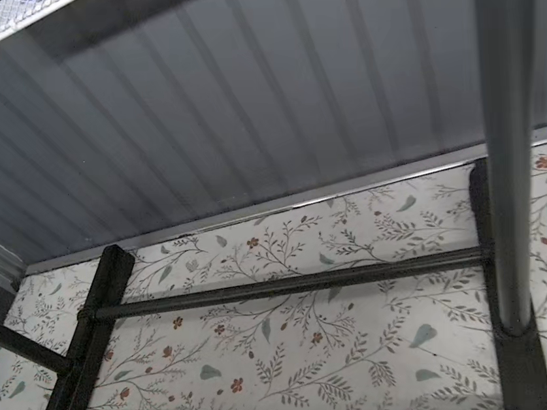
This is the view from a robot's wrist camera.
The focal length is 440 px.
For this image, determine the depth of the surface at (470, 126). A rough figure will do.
55 centimetres.
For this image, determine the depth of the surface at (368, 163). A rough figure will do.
61 centimetres.
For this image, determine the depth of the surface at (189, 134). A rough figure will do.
61 centimetres.
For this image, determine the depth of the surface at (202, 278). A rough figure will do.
62 centimetres.
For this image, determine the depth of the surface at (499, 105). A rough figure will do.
21 centimetres.
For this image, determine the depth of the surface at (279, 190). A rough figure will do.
67 centimetres.
